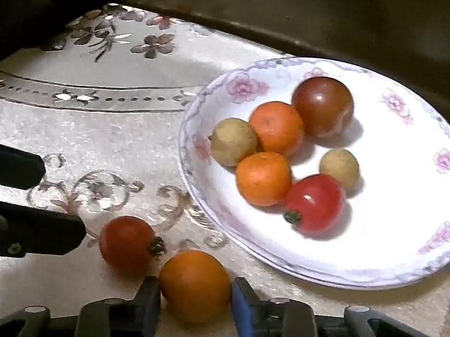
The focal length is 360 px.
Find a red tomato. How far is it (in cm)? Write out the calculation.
Pixel: (128, 245)
Endpoints: (108, 223), (150, 268)
Size in the image = sqrt((150 - 108)^2 + (268 - 223)^2) = 62 px
True size ≈ 3.1 cm
Distance from the camera = focal length * true size / size in the image = 360 * 3.1 / 62 = 18.0 cm
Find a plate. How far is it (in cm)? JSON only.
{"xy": [426, 245], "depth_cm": 16.0}
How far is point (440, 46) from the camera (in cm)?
21.0
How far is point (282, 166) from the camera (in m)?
0.18
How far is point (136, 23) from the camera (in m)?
0.34
